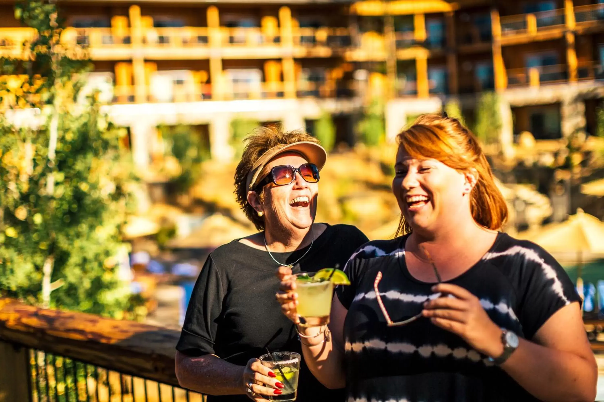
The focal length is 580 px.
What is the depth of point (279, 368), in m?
1.997
